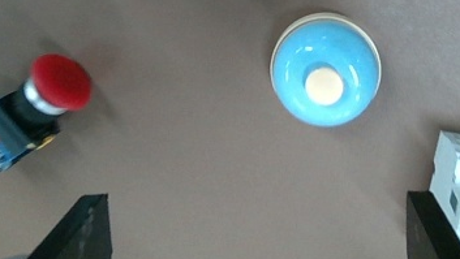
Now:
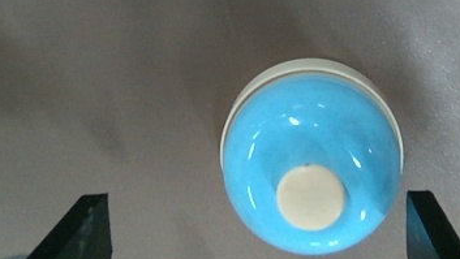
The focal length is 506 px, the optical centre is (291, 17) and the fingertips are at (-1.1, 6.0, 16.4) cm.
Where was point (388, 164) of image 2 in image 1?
[366, 61]
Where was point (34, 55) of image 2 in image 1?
[150, 48]
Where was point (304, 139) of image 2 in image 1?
[315, 56]
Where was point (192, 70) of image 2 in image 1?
[245, 36]
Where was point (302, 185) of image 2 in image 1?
[318, 80]
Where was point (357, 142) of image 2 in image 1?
[345, 51]
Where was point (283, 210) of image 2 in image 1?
[311, 97]
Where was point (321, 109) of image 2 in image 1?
[321, 38]
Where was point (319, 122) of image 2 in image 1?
[321, 45]
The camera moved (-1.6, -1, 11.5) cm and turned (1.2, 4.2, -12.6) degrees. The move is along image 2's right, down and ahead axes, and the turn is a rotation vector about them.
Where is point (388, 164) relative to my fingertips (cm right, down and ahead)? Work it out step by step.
Same point in image 1: (366, 61)
Lens distortion: small
With the camera's turn undone = (366, 61) rotated by (-1.2, -4.2, 12.6) degrees = (316, 82)
Shift in y = 82 − 164 = -82 px
Pixels from centre = 82 − 17 = 65 px
Depth = (focal length × move down − pixels from centre × move ahead) / shift = (506 × (-1) − 65 × 11.5) / (-82) = (-506 − 747.5) / (-82) = -1253.5 / (-82) = 15.3 cm
Right of the camera = (x − centre x) × depth / focal length = (388 − 291) × 15.3 / 506 = 2.9 cm
Down from the camera = (y − centre y) × depth / focal length = (164 − 17) × 15.3 / 506 = 4.4 cm
From the fingertips = (right, down, depth) − fingertips = (2.9, 4.4, 15.3) − (-1.1, 6.0, 16.4) = (4.0, -1.6, -1.1) cm
Between the fingers? maybe
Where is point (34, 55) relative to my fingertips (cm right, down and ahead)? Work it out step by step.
Same point in image 1: (150, 48)
Lens distortion: small
With the camera's turn undone = (150, 48) rotated by (-1.2, -4.2, 12.6) degrees = (105, 23)
Shift in x = 105 − 34 = 71 px
Pixels from centre = 105 − 291 = -186 px
Depth = (focal length × move right − pixels from centre × move ahead) / shift = (506 × (-1.6) − (-186) × 11.5) / 71 = (-809.6 − (-2139)) / 71 = 1329.4 / 71 = 18.7 cm
Right of the camera = (x − centre x) × depth / focal length = (34 − 291) × 18.7 / 506 = -9.5 cm
Down from the camera = (y − centre y) × depth / focal length = (55 − 17) × 18.7 / 506 = 1.4 cm
From the fingertips = (right, down, depth) − fingertips = (-9.5, 1.4, 18.7) − (-1.1, 6.0, 16.4) = (-8.4, -4.6, 2.3) cm
Between the fingers? no
